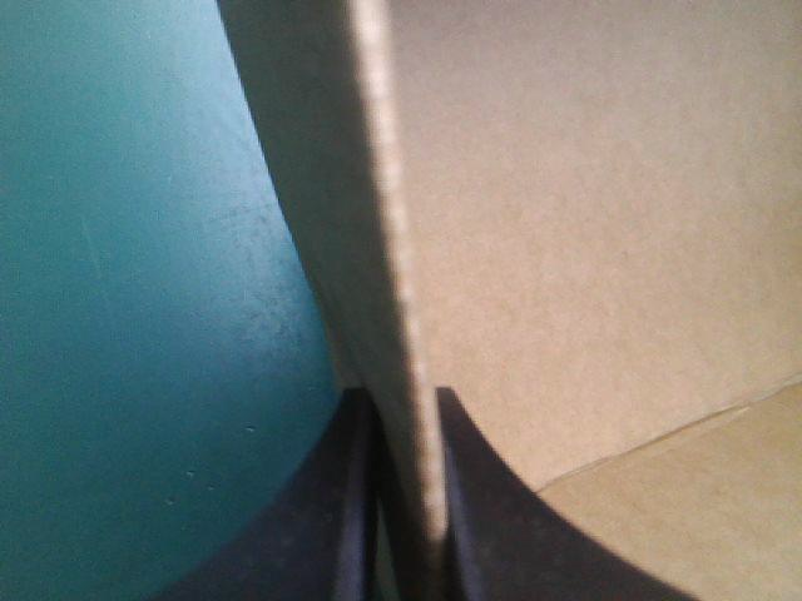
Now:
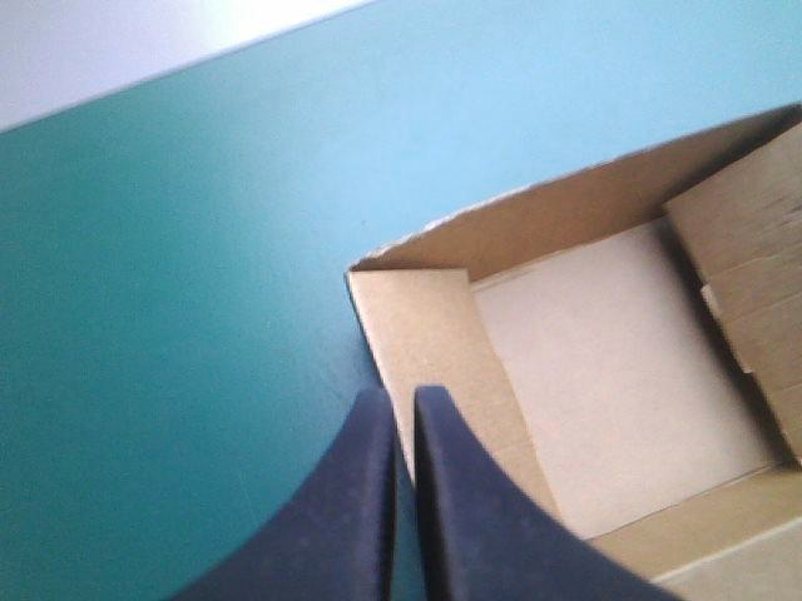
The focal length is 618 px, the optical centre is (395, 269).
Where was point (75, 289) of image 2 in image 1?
out of view
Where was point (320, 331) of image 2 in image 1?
[191, 50]
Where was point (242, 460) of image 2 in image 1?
[56, 215]
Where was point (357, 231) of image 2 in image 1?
out of view
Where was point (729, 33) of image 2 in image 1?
out of view
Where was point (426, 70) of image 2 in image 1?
out of view
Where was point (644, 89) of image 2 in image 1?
out of view
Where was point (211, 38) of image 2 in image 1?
out of view
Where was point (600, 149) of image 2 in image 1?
out of view
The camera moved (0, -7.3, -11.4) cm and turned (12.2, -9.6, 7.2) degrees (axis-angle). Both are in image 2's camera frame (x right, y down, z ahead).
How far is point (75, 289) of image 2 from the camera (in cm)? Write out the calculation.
In image 1: out of view, so can't triangulate
Depth ~ 46.0 cm
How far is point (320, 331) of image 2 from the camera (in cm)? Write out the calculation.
In image 1: (191, 50)
Lens distortion: small
Corrected for the turn = (191, 50) rotated by (-12.2, 9.6, -7.2) degrees = (292, 214)
Parallax in y = 214 - 331 = -117 px
Pixels from centre = 214 - 269 = -55 px
Depth = (focal length * move down - pixels from centre * move ahead) / parallax = (618 * (-7.3) - (-55) * (-11.4)) / (-117) = (-4511.4 - 627) / (-117) = -5138.4 / (-117) = 43.9 cm
